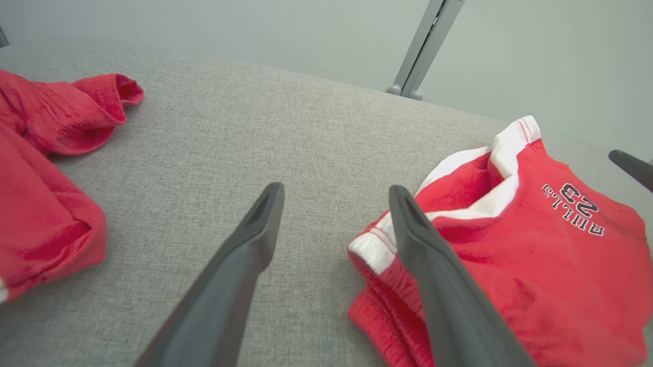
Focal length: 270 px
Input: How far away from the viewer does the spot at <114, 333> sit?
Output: Its depth is about 11 cm.
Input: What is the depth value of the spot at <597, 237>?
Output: Close to 20 cm.
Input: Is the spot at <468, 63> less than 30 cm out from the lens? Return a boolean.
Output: false
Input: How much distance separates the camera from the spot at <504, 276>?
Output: Around 12 cm.
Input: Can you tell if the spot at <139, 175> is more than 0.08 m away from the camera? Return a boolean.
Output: true
